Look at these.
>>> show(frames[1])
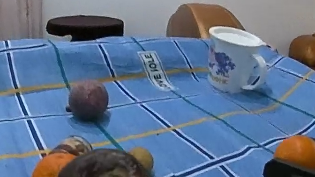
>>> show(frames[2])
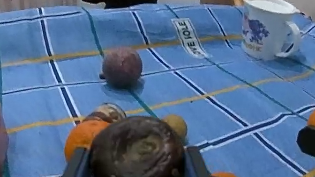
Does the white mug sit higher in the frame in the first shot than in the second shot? no
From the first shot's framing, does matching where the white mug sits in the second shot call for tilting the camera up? no
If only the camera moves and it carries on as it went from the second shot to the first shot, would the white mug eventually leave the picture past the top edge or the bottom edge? the bottom edge
